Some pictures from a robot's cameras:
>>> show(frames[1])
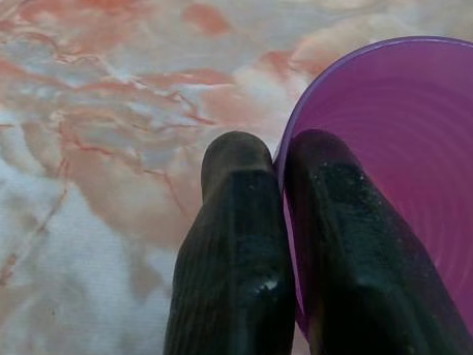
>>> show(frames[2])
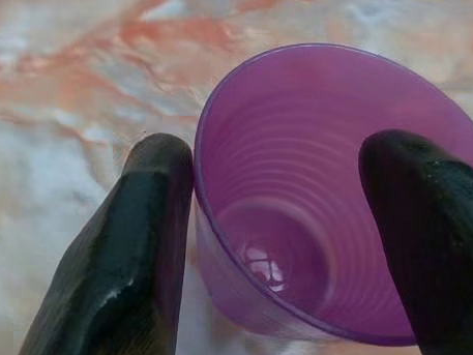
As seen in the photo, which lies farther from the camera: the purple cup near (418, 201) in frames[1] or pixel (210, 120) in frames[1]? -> pixel (210, 120) in frames[1]
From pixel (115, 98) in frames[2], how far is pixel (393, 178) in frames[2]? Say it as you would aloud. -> fifteen centimetres
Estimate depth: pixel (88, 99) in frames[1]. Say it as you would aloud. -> nineteen centimetres
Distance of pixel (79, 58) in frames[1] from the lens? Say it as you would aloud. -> twenty centimetres
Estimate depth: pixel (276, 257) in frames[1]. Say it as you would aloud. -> six centimetres
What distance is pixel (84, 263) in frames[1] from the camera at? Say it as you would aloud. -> sixteen centimetres
